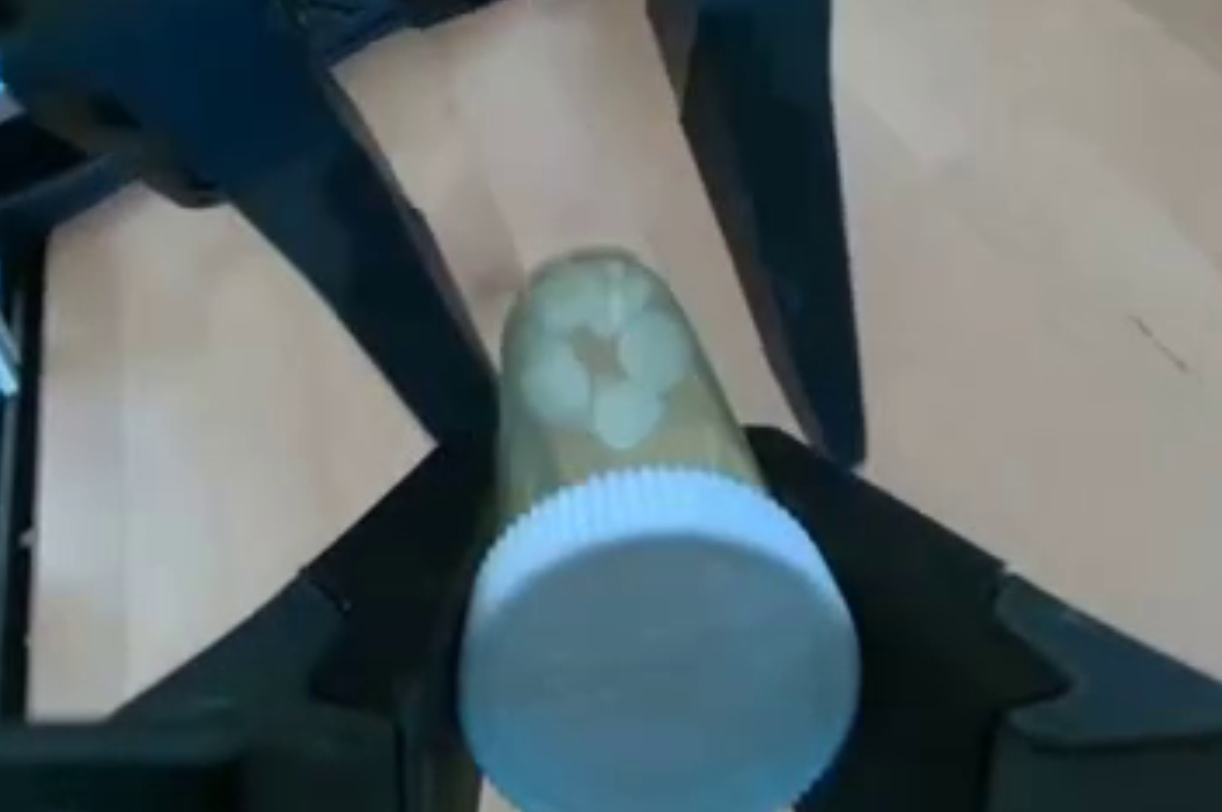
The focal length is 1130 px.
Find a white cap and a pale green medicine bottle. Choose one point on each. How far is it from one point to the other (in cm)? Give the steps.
White cap: at (661, 654), depth ≈ 7.3 cm
Pale green medicine bottle: at (602, 404), depth ≈ 9.4 cm
Offset in the image plane ≈ 1.4 cm
Depth offset = 9.4 − 7.3 = 2.1 cm
Distance = √(offset in the image plane² + depth offset²) = √(1.4² + 2.1²) = 2.5 cm
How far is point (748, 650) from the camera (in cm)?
7.4
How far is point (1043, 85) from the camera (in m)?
0.39
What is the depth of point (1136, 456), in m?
0.30
